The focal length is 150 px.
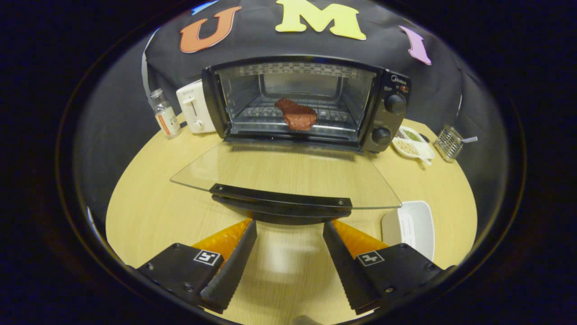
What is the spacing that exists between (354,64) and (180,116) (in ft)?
2.296

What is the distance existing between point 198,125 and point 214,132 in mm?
54

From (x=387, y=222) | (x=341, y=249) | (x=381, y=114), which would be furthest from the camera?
(x=381, y=114)

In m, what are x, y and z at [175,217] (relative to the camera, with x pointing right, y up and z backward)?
(-0.185, -0.095, -0.155)

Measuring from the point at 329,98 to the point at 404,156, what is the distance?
29.4cm

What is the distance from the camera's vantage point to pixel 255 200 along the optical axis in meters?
0.122

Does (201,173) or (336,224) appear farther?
(201,173)

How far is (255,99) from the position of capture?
361mm

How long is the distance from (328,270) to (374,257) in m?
0.089

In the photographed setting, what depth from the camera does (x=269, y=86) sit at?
0.392m

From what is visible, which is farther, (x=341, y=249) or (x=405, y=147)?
(x=405, y=147)

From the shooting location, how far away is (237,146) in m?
0.307

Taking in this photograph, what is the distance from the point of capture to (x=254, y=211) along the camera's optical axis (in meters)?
0.124

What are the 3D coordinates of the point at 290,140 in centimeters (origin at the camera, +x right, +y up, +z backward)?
(-0.5, 5.2, -26.6)

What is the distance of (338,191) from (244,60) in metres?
0.280

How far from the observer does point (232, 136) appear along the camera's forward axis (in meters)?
0.271

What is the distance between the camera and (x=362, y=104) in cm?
21.8

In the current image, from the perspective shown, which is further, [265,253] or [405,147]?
[405,147]

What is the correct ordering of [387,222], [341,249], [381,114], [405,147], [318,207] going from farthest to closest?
[405,147] > [381,114] > [387,222] > [318,207] > [341,249]

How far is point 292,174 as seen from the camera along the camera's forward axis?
246 mm

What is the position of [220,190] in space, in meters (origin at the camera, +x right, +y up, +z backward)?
(-0.070, -0.029, -0.125)

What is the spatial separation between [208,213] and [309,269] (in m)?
0.160

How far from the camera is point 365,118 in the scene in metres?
0.217
